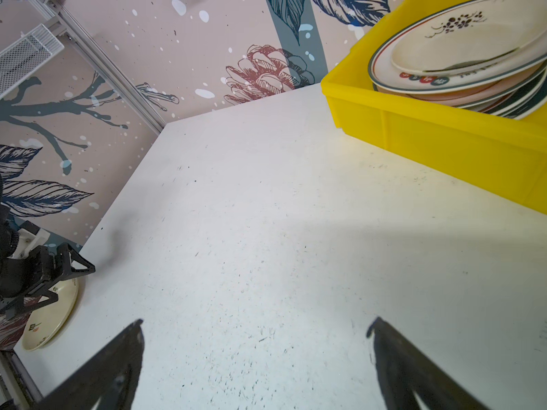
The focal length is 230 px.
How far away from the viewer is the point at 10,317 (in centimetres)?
37.1

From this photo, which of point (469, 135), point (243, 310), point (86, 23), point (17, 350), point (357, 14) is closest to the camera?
point (469, 135)

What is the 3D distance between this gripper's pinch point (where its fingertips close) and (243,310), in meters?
0.240

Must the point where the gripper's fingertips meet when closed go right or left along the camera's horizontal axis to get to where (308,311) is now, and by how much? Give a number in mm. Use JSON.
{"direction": "right", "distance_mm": 48}

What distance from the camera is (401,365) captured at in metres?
0.080

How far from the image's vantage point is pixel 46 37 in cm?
51.4

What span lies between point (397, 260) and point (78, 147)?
32.93 inches

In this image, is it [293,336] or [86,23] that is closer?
[293,336]

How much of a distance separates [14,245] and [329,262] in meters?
0.498

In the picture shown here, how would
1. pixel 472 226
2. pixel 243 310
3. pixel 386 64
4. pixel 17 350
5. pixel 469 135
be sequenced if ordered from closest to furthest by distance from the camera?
pixel 469 135 < pixel 472 226 < pixel 243 310 < pixel 386 64 < pixel 17 350

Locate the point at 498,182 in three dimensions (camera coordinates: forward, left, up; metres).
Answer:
(0.255, -0.232, 0.021)

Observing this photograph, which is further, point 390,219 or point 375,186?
point 375,186

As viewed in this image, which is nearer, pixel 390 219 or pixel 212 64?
pixel 390 219

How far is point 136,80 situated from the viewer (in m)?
0.711

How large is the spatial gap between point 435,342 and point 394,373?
0.613 ft

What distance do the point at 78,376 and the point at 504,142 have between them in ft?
1.031

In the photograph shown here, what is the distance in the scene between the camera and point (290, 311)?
291 millimetres

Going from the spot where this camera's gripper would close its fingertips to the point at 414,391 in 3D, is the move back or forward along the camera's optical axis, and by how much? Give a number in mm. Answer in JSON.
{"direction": "back", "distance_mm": 20}

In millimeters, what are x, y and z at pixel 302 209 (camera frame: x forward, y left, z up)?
(366, -45, -6)

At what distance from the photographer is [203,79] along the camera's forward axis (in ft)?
2.097

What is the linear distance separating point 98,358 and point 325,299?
0.823 ft

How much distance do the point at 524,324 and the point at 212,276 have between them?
349 mm

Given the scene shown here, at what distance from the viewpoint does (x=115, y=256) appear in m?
0.511

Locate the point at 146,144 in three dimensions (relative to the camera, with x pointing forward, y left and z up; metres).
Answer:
(0.818, 0.471, 0.208)

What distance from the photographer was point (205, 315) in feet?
1.102

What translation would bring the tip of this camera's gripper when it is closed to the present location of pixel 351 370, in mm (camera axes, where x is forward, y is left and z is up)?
(142, -83, -104)

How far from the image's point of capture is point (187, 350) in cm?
31.8
